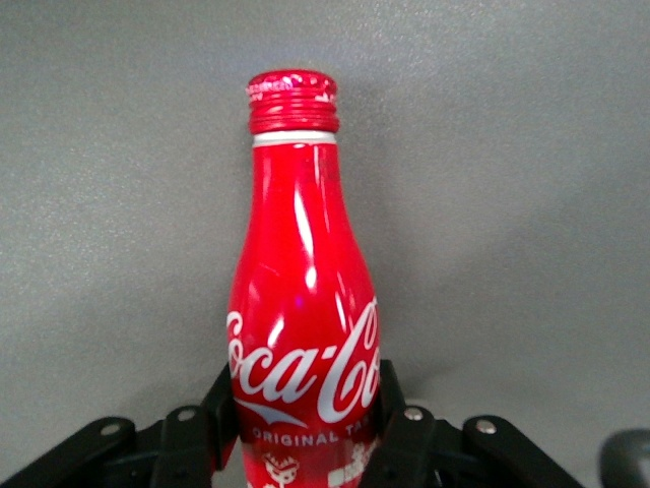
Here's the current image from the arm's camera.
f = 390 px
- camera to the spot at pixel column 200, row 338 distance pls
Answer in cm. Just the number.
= 15.5
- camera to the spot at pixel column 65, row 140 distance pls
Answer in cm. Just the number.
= 14.3
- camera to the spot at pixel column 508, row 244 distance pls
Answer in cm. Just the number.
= 15.5
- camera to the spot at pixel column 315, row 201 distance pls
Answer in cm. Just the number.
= 11.5
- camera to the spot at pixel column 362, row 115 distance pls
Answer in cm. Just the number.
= 14.5
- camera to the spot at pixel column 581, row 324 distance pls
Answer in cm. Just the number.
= 16.2
